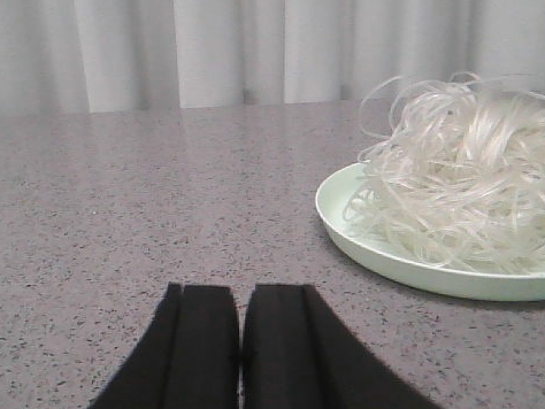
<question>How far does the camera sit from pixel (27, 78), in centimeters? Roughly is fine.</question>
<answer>71</answer>
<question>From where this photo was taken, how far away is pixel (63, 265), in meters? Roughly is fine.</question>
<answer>0.33</answer>
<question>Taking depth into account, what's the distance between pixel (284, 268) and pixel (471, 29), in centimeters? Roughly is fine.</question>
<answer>52</answer>
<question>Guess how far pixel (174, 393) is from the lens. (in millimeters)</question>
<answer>80</answer>
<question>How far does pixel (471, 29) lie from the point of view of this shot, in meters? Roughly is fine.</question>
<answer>0.71</answer>
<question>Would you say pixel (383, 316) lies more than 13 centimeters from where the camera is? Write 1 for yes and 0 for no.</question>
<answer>1</answer>
